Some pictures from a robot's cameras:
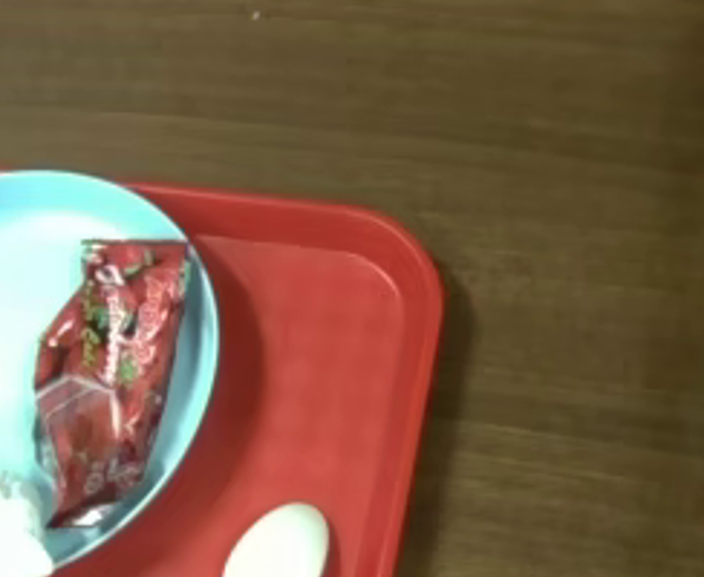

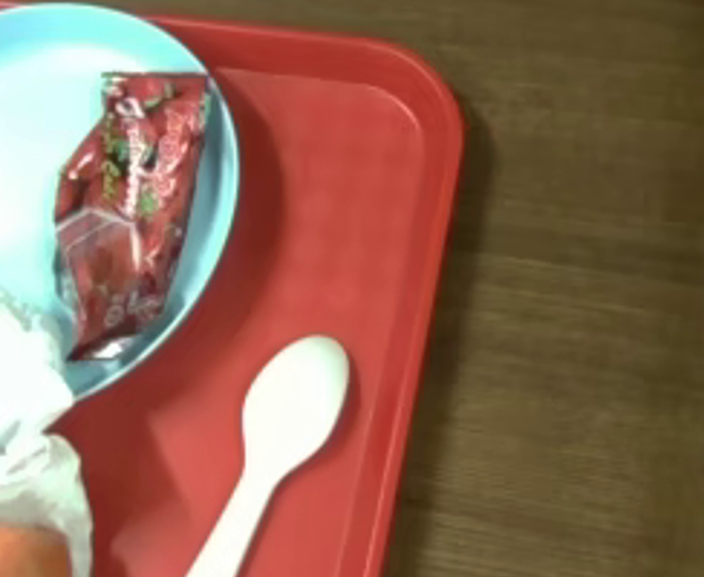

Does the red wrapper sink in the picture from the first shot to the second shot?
no
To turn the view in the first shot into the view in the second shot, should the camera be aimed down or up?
down
